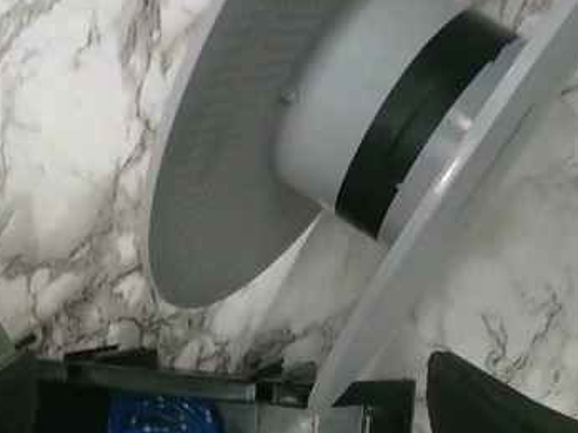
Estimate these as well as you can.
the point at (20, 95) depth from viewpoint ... 39.5 cm
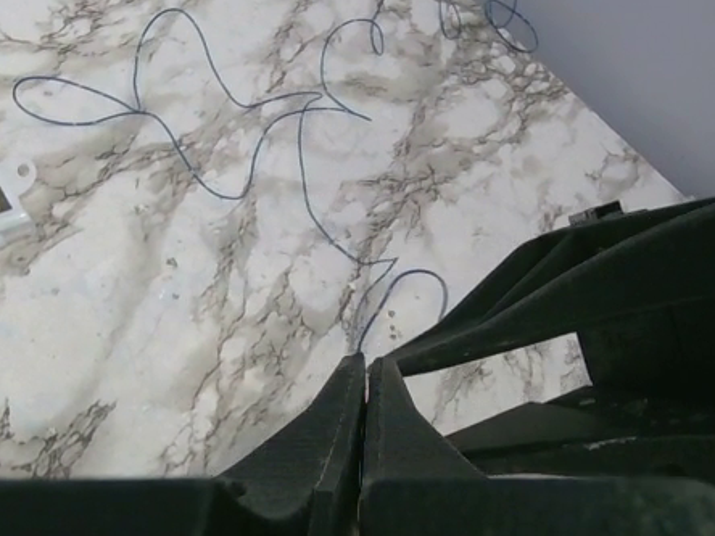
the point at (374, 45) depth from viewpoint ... 60.9 cm
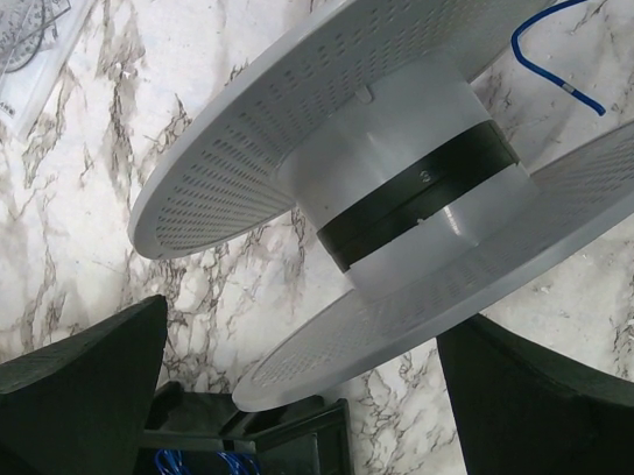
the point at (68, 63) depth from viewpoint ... 35.0 cm
